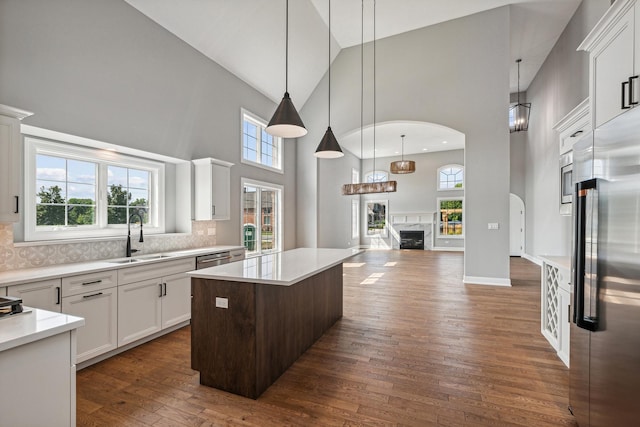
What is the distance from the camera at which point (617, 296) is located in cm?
141

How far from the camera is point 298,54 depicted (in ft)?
20.2

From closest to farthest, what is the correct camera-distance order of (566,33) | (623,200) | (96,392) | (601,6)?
(623,200) < (96,392) < (601,6) < (566,33)

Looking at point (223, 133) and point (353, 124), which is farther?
point (353, 124)

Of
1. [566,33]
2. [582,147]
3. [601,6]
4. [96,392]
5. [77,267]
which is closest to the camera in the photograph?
[582,147]

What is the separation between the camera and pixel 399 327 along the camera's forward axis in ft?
11.8

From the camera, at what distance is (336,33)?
656 cm

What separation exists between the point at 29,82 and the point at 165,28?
1.98 meters

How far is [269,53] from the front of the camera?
5586 millimetres

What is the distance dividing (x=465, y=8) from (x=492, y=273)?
5192 mm

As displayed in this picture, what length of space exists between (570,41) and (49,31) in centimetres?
849

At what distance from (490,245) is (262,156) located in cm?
502

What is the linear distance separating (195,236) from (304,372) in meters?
2.88

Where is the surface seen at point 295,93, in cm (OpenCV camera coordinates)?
(-58, -283, 699)

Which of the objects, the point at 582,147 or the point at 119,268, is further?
the point at 119,268

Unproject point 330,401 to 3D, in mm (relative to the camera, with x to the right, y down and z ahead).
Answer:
(76, 1360, 2145)

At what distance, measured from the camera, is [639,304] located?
127 cm

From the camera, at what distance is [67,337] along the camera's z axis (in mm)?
1351

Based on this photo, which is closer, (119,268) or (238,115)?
(119,268)

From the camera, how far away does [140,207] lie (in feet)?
13.2

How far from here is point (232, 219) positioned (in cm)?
547

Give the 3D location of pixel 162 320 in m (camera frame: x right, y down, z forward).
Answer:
(-1.74, 1.18, 3.28)

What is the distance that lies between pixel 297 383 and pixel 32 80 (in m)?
3.63
